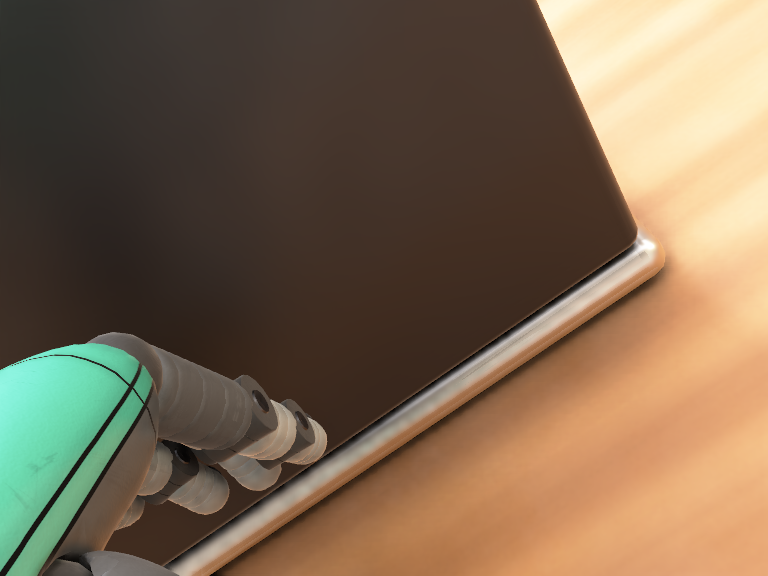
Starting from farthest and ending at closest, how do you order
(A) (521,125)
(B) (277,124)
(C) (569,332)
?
(C) (569,332) → (A) (521,125) → (B) (277,124)

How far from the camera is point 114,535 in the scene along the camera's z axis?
274mm

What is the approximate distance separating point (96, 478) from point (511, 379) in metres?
0.209

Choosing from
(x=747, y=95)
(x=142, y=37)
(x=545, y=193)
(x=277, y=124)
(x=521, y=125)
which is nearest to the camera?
(x=142, y=37)

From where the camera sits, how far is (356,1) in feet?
0.572

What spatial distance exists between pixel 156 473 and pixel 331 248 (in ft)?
0.263

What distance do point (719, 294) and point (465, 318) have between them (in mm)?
93

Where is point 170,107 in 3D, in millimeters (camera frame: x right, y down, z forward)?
(-51, -43, 176)

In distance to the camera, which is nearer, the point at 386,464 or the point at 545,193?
the point at 545,193

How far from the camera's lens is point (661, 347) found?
26.6 cm

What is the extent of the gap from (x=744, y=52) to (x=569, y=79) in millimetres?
153

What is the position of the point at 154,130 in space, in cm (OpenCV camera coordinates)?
(-5.6, -3.8, 17.8)

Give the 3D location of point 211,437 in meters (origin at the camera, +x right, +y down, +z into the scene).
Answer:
(-0.038, 0.033, 0.162)

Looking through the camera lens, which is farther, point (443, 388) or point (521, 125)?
point (443, 388)

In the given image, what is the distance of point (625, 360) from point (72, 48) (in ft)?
0.679

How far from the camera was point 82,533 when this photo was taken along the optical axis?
0.096 meters

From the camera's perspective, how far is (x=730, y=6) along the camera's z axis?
33.7 cm

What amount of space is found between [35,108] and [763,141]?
10.26 inches

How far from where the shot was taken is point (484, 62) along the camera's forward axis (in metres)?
0.197

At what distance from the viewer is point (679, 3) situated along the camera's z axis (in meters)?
0.355

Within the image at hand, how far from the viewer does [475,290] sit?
25.3cm

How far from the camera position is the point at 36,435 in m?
0.100

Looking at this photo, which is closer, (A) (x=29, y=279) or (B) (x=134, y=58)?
(B) (x=134, y=58)
